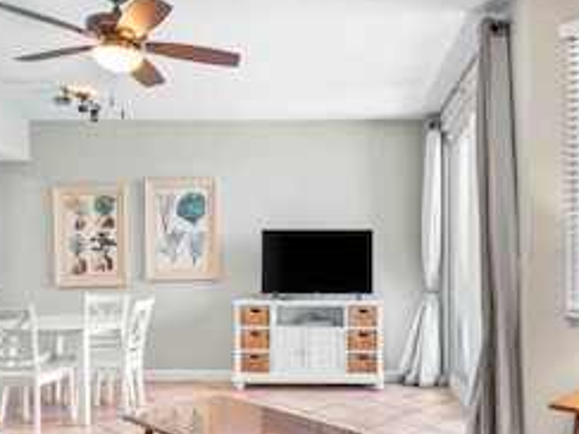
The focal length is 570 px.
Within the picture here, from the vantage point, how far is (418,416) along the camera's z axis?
13.7 feet

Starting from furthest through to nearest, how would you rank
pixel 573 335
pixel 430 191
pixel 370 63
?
pixel 430 191
pixel 370 63
pixel 573 335

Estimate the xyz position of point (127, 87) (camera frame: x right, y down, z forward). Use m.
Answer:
(-1.26, -1.01, 4.84)

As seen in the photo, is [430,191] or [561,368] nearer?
[561,368]

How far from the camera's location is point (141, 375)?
5.28 meters

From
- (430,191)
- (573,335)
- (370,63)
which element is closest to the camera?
(573,335)

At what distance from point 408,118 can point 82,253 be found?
350 centimetres

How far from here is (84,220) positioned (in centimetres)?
595

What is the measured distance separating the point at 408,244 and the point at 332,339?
48.0 inches

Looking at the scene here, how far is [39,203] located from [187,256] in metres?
1.59

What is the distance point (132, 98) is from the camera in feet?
16.9

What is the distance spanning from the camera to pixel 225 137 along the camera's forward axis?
5839 mm

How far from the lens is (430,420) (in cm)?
405

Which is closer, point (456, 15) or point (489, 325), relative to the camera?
point (489, 325)

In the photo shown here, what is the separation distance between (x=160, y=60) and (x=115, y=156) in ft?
6.38

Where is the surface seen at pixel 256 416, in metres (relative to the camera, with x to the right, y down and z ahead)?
(-0.15, 0.98, 2.72)

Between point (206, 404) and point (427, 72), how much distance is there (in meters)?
2.85

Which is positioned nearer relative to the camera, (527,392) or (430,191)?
(527,392)

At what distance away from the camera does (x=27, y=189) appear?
6.07 metres

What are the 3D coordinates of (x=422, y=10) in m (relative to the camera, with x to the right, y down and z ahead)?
(0.78, -1.15, 3.27)

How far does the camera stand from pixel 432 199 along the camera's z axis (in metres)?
5.18

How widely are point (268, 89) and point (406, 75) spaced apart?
3.72 feet

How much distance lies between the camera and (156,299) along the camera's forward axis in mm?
5793
